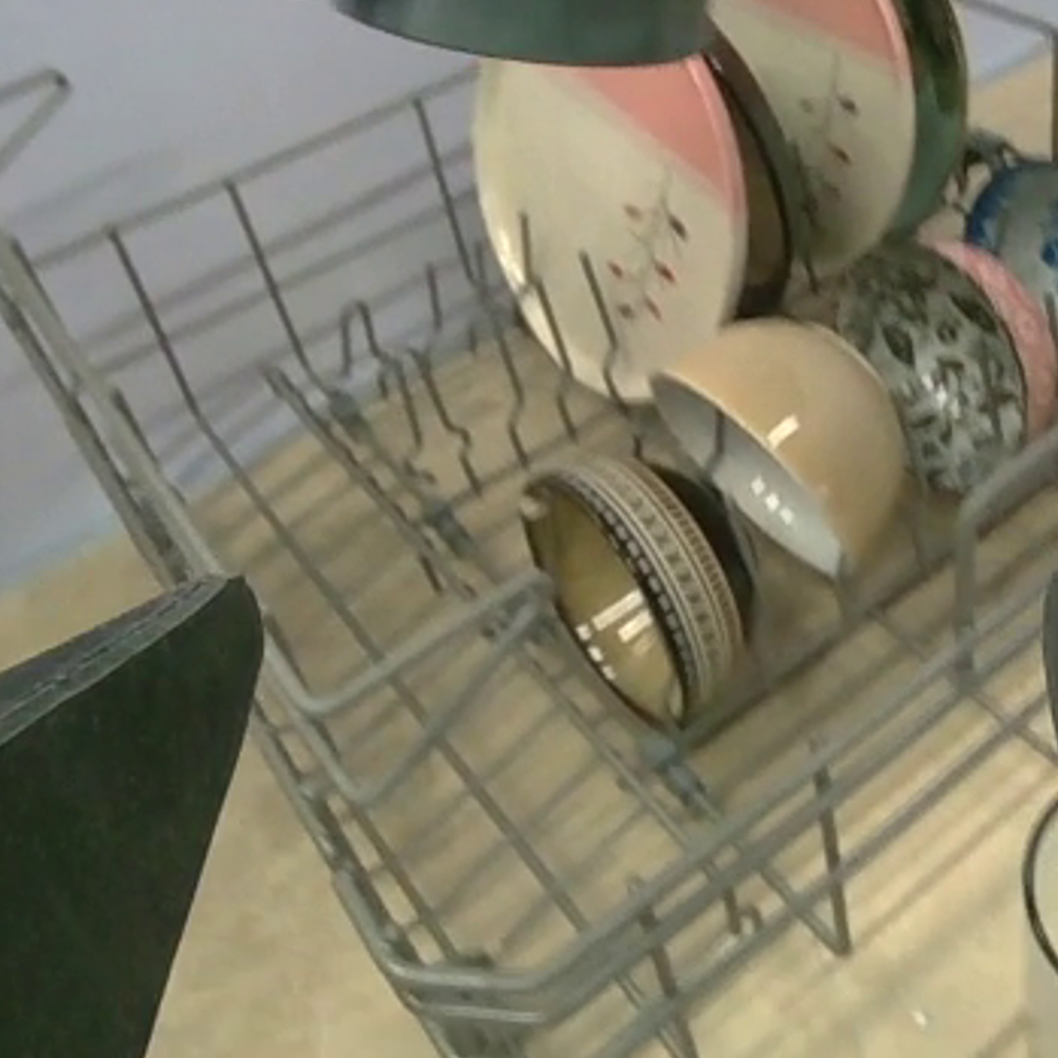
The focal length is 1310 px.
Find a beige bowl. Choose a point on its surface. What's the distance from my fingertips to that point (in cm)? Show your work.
Where the fingertips would meet: at (651, 597), depth ~ 14.8 cm
Beige bowl: at (792, 441), depth ~ 48.4 cm
Forward = object depth - fingertip depth = 48.4 - 14.8 = 33.6 cm
Right of the fingertips ~ 3.5 cm
Down from the fingertips ~ -0.1 cm
Distance = sqrt(forward**2 + right**2 + down**2) = sqrt(33.6**2 + 3.5**2 + (-0.1)**2) = 33.8 cm
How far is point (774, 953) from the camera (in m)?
0.472
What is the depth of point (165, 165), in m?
0.664
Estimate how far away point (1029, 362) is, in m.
0.530
